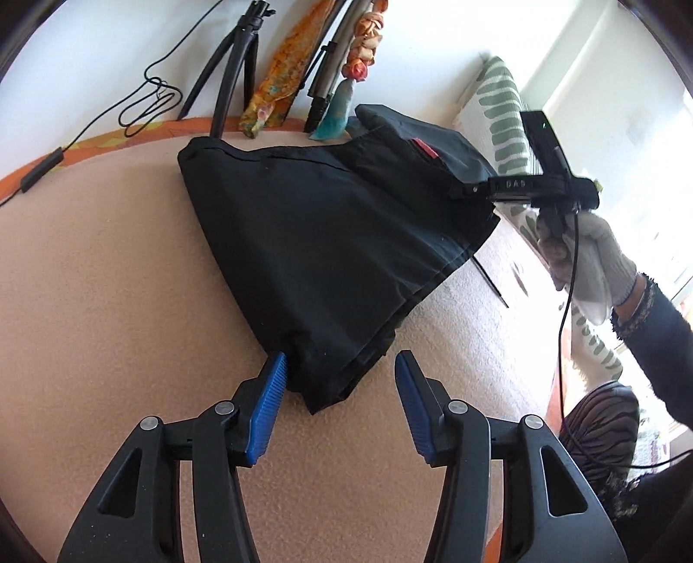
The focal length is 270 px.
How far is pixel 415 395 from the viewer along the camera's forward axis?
0.09m

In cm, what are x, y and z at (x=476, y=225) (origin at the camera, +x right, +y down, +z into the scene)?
(15.9, -7.0, 27.3)

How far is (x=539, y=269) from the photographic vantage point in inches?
18.94

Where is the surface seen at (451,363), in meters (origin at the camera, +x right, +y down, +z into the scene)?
(0.094, 0.066, 0.203)

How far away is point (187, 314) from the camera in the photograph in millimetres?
143

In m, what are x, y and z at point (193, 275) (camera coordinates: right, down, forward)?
(-0.100, -0.007, 0.160)

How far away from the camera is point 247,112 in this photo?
30.9cm

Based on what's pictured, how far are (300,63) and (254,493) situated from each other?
479mm

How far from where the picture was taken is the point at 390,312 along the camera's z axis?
178mm

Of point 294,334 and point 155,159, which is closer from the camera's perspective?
point 294,334

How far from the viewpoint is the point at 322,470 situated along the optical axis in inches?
4.70

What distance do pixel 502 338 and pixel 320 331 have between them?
0.748ft

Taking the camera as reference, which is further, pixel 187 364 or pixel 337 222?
pixel 337 222

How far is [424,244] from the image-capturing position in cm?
23.4

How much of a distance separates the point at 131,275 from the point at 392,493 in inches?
8.61

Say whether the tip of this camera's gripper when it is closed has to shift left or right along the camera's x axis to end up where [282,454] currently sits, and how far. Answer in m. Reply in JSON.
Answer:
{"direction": "left", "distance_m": 0.031}

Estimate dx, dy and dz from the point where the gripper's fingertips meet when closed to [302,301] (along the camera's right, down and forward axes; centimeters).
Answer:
(-2.2, -2.6, 2.3)

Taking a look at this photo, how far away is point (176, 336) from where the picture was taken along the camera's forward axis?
0.432ft

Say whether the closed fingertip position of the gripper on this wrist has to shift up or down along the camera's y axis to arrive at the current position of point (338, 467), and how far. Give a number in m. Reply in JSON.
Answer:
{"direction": "down", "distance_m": 0.067}

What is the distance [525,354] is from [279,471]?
30.0 cm

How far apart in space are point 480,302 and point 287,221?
230mm

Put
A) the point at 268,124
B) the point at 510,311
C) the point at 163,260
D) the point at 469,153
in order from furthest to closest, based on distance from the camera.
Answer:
the point at 469,153, the point at 268,124, the point at 510,311, the point at 163,260

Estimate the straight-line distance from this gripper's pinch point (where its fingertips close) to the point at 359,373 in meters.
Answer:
0.03

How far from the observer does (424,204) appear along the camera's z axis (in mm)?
286

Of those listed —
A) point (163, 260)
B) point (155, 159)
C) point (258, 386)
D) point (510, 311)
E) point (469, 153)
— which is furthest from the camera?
point (469, 153)

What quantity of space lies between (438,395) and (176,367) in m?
0.13

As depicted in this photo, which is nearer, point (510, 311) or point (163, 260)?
point (163, 260)
